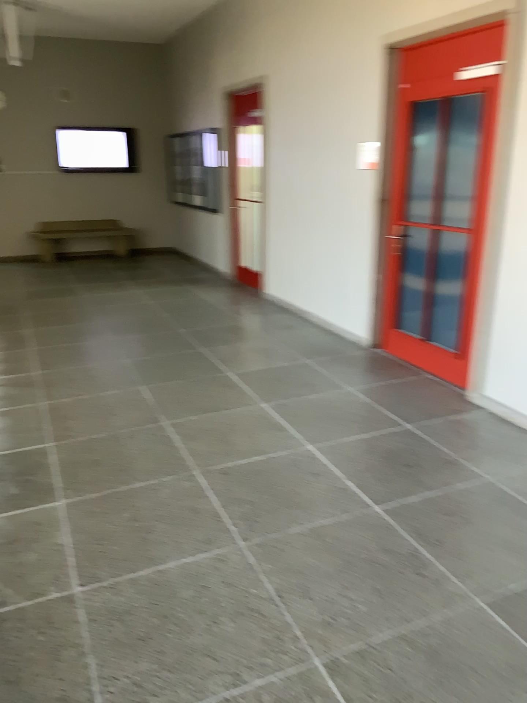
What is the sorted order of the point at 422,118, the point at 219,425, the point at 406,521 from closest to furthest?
the point at 406,521, the point at 219,425, the point at 422,118

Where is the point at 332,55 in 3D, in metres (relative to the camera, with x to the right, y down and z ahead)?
(0.57, -2.34, 4.74)

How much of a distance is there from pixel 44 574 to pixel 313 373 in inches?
102

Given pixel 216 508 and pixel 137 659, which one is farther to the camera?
pixel 216 508

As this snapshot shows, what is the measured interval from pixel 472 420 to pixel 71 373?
2928 mm

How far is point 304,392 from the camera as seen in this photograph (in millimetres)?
4137

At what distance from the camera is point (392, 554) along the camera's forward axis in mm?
2443

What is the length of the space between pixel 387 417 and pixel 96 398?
1973 mm

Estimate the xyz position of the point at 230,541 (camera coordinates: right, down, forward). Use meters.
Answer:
(-0.14, 0.86, 2.53)

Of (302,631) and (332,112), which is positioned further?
(332,112)

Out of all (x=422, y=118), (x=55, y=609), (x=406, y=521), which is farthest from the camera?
(x=422, y=118)

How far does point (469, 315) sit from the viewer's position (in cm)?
385

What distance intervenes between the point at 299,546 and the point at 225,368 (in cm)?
226

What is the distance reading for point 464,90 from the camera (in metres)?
3.80

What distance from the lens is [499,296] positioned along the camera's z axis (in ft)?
12.3

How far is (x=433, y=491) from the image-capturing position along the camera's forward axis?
9.53 feet

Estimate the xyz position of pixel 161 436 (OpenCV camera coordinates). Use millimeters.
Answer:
(-601, 555, 3494)

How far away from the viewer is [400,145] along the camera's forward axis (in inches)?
177

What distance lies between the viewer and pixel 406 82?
4.39 meters

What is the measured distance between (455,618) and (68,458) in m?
2.12

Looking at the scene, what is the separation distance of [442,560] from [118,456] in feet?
5.85

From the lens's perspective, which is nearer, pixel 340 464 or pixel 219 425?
pixel 340 464

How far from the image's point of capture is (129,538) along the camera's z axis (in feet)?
8.37
